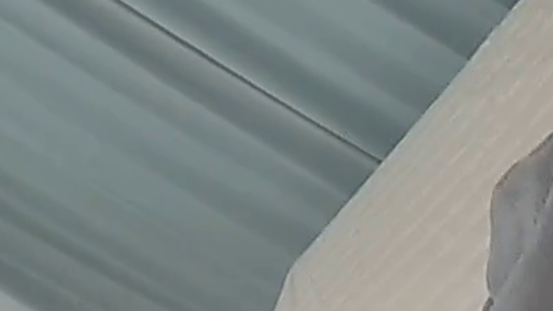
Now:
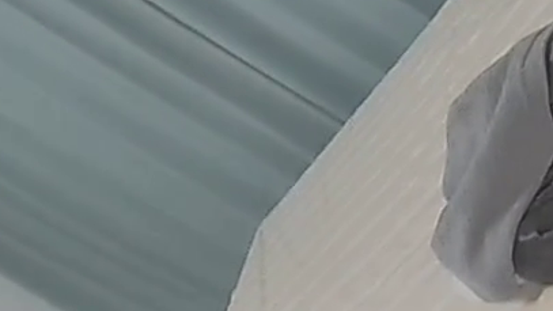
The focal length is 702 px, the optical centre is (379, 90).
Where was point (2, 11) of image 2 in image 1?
[29, 47]
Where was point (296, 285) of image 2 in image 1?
out of view
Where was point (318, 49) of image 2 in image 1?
[350, 88]
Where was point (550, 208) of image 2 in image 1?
out of view
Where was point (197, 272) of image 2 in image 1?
[228, 309]
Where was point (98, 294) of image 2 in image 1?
out of view
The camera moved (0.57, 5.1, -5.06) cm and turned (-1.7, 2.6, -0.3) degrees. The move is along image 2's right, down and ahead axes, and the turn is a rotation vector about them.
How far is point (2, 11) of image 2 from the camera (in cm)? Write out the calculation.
Match in image 1: (29, 47)
Lens distortion: too large to triangulate
Depth by eye ≈ 202.2 cm
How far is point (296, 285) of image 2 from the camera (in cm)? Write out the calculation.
Match in image 1: out of view, so can't triangulate
Depth by eye ≈ 124.9 cm
